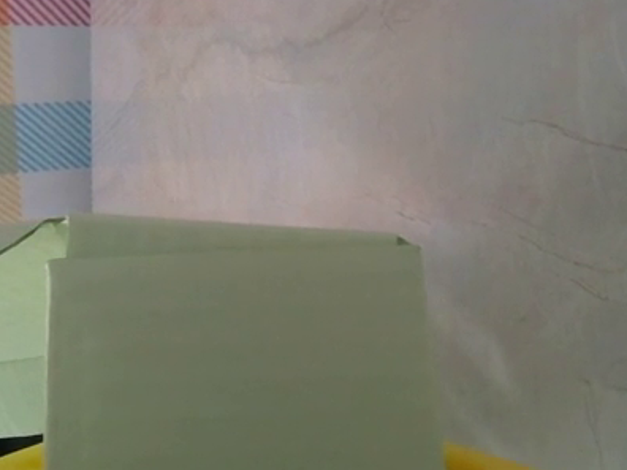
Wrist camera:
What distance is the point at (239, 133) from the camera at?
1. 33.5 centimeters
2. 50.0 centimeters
1. 33.5 centimeters
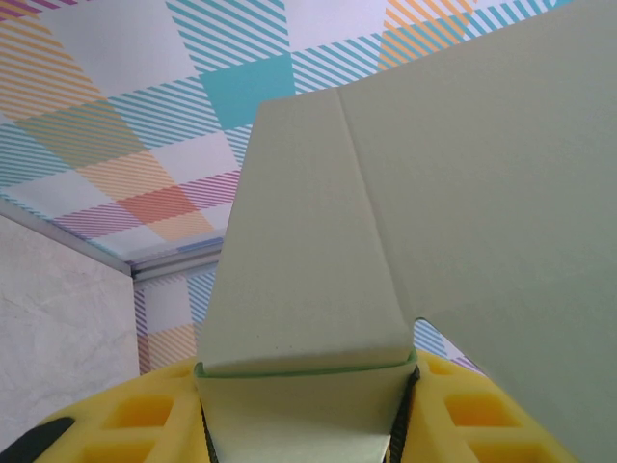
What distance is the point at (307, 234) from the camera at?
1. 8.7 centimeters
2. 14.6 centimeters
1. 8.7 centimeters
